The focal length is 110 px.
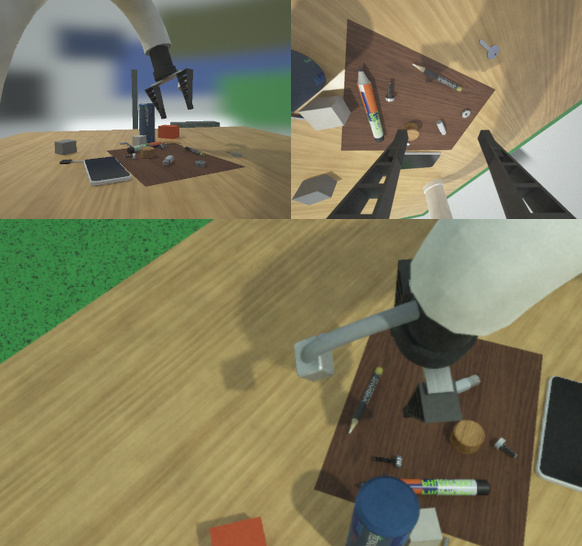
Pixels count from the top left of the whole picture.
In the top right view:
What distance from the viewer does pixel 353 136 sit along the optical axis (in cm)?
20.3

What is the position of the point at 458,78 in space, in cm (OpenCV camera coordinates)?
(4.3, -6.0, 20.4)

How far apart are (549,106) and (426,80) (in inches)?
19.79

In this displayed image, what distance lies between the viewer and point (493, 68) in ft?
0.714

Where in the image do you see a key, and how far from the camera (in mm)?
(490, 49), 189 mm

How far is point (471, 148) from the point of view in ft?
1.291

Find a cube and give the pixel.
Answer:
[326,112]

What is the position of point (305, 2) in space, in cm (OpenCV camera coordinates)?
(-12.6, -10.4, 10.2)

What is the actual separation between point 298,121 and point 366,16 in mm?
182

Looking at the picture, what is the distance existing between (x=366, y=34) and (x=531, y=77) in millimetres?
363

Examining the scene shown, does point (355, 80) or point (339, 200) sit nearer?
point (355, 80)

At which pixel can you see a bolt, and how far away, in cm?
(390, 96), 17.1 cm

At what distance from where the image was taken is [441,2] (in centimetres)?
13.4

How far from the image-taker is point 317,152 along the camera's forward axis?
198mm

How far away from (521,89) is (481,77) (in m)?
0.152

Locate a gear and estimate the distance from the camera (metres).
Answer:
(465, 113), 0.256 metres

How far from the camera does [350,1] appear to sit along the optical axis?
111 mm

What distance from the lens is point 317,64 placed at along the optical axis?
4.98 inches

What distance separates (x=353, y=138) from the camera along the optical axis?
8.05 inches

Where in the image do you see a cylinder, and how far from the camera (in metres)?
(411, 131), 0.212 metres

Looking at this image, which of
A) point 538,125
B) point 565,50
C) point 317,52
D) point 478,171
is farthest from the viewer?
point 478,171

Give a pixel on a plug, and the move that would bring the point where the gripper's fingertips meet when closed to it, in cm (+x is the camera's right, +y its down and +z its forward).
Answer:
(441, 127), offset (0.3, 1.4, 13.0)

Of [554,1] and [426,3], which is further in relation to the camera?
[554,1]
